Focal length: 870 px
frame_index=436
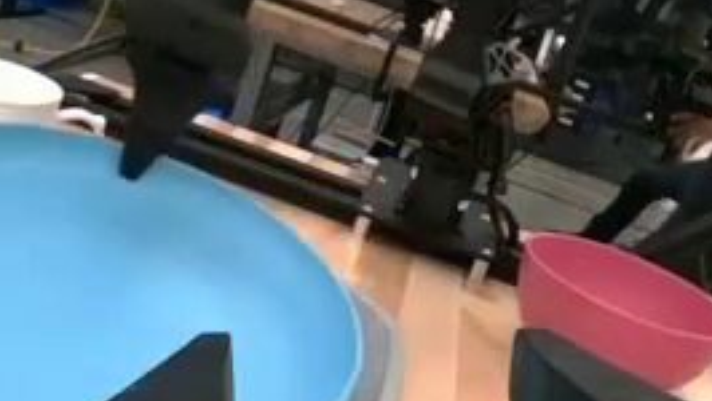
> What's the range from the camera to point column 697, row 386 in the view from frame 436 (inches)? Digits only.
27
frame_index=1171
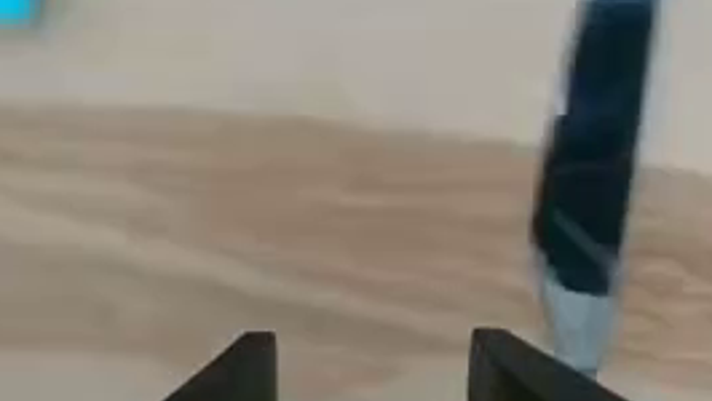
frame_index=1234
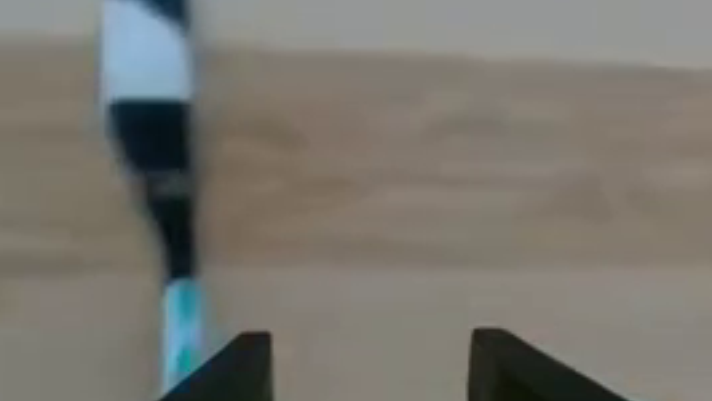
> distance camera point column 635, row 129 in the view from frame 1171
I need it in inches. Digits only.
7
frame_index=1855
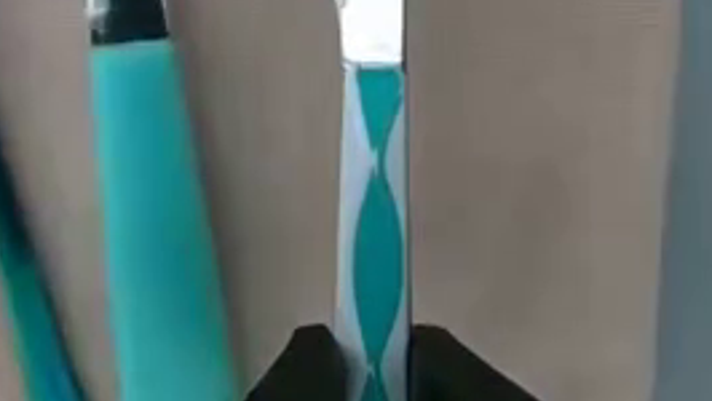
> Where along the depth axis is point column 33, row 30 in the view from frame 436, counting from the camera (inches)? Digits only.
149
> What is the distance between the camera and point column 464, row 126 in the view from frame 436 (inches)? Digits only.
28
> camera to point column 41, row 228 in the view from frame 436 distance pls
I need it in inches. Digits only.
17
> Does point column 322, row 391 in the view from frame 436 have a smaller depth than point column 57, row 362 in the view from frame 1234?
no
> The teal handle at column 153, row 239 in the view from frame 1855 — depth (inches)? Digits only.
5
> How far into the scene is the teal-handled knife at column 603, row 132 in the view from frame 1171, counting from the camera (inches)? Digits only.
8
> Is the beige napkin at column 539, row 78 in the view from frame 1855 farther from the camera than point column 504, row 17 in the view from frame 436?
no
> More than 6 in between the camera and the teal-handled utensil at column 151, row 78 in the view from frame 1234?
yes
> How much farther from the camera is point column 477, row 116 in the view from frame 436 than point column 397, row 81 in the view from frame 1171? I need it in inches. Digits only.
21
